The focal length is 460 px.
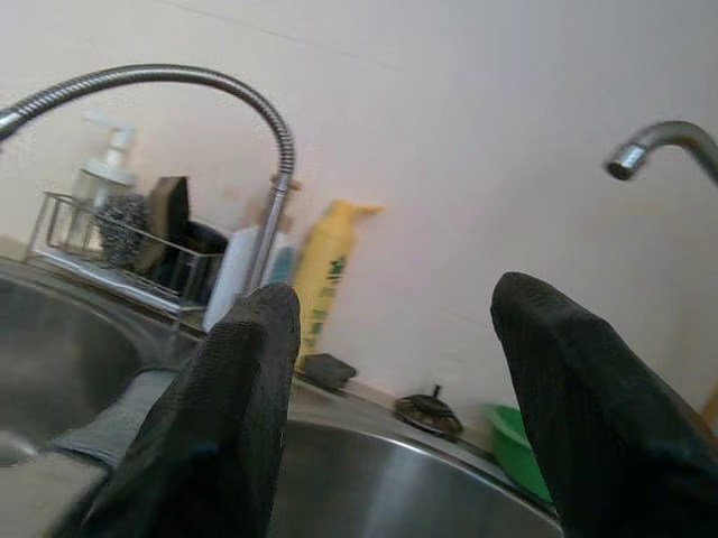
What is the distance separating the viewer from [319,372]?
495 millimetres

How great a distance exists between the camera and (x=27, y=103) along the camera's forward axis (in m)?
0.334

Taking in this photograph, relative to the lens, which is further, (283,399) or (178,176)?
(178,176)

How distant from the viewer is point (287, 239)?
504mm

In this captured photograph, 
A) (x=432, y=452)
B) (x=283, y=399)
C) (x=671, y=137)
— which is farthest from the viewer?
(x=432, y=452)

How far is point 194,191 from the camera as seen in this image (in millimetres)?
555

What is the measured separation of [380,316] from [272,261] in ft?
0.471

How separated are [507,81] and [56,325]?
553 millimetres

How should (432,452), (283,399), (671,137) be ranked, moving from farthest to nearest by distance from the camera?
(432,452), (671,137), (283,399)

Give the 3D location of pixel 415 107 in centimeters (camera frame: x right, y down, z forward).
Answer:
(6.7, -18.0, 52.6)

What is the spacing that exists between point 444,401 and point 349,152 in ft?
1.011

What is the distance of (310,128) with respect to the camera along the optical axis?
1.774 feet

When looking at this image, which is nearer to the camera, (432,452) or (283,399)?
(283,399)

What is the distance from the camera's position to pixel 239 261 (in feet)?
1.592

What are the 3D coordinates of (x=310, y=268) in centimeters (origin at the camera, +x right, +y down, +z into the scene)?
(-5.1, 0.6, 49.1)

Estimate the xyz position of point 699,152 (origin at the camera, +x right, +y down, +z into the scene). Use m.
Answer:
(0.271, -0.087, 0.359)

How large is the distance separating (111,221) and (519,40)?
49.2cm

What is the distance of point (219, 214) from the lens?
0.551 m

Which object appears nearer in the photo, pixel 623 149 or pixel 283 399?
pixel 283 399

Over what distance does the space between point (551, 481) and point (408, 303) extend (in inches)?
17.86

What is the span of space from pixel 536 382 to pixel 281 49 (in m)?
0.559

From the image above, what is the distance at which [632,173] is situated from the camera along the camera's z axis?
353mm

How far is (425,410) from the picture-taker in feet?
1.569
